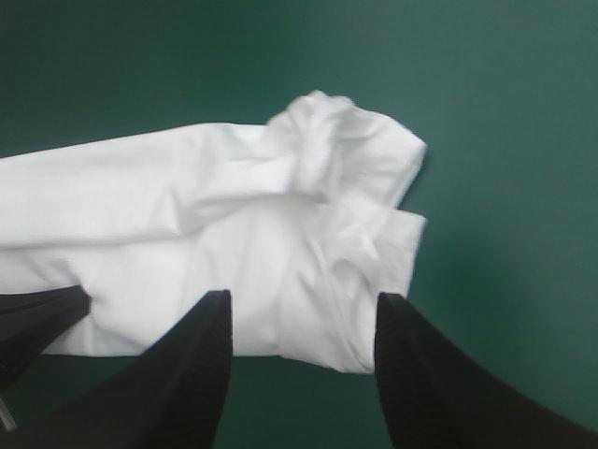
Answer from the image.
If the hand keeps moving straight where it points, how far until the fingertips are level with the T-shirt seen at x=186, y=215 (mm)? That'd be 204 mm.
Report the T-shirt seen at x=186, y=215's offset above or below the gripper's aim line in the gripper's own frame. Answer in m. Move the gripper 0.053 m down.
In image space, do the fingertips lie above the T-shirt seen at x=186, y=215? No.
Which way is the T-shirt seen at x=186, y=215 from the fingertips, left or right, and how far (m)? Close to 0.082 m left.
